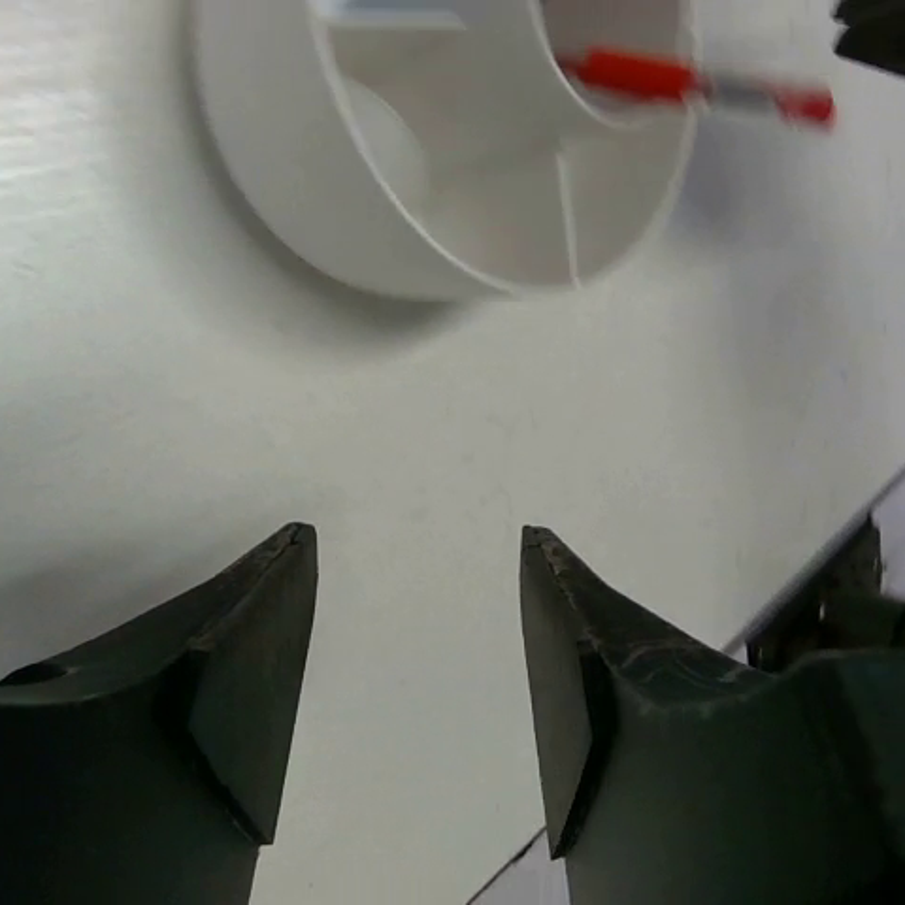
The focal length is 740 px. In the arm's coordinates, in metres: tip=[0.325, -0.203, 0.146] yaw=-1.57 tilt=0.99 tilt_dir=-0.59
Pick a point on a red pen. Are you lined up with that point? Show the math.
Red pen: pixel (655, 80)
Spot straight below the gripper: (173, 471)
Offset right in the image ≈ 0.083 m
Offset up in the image ≈ 0.110 m
Image right, in the arm's axes = (cos(yaw), sin(yaw)) = (cos(-1.57), sin(-1.57)) = (0.001, -1.000)
Image up, in the arm's axes = (-sin(yaw), cos(yaw)) = (1.000, 0.001)
Move = offset right × image right + offset up × image up = 0.083 × (0.001, -1.000) + 0.110 × (1.000, 0.001) = (0.110, -0.083) m
Goal = tip + move = (0.325, -0.203) + (0.110, -0.083) = (0.435, -0.286) m
Length of the move = √(0.110² + (-0.083)²) = 0.138 m
Lined up (within 0.02 m)? 0.138 ≥ 0.02, so no
